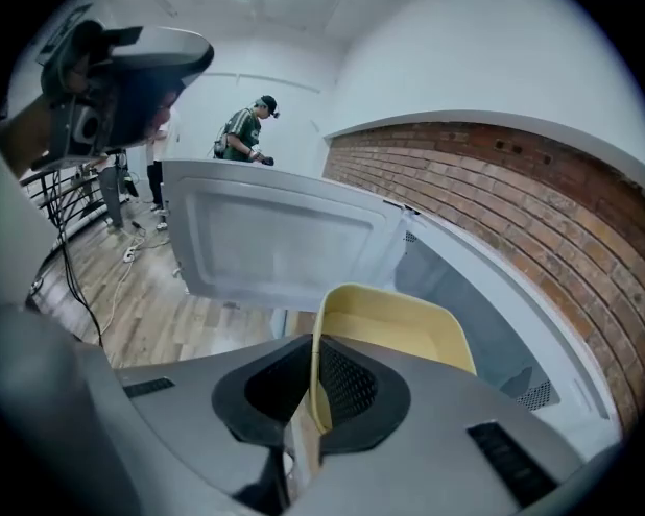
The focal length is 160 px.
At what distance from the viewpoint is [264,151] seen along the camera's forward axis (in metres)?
2.00

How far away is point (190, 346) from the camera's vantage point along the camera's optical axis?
0.68 metres

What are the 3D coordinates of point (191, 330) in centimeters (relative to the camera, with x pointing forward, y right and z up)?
(74.8, -80.3, -45.1)

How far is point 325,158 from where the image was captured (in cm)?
220.8

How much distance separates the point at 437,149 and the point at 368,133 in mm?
834

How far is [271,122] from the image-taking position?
179.0cm

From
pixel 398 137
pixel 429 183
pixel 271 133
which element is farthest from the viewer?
pixel 271 133

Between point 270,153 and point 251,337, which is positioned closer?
point 251,337

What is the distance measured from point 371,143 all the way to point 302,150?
1362 mm

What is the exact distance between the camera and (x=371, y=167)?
1.14 metres

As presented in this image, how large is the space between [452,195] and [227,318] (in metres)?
1.41

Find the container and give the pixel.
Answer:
(397, 327)

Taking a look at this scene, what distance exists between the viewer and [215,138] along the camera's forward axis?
1.71 meters

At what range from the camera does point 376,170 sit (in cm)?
107.1

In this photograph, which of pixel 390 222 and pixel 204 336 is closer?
pixel 390 222

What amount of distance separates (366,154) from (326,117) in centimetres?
140.7

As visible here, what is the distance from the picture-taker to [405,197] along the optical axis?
2.657 ft

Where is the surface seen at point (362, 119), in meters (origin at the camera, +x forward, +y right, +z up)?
(0.996, 0.324, 1.117)
